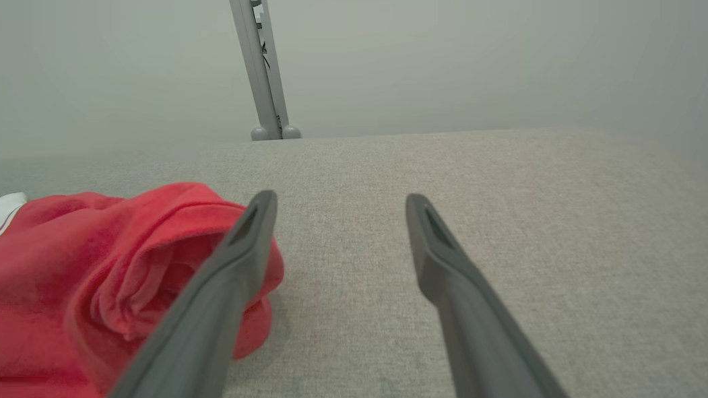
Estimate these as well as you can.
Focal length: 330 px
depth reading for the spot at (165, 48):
60.3 cm
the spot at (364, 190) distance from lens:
29.7 cm
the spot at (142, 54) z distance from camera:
61.1 cm
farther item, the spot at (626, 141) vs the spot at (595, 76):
The spot at (595, 76)
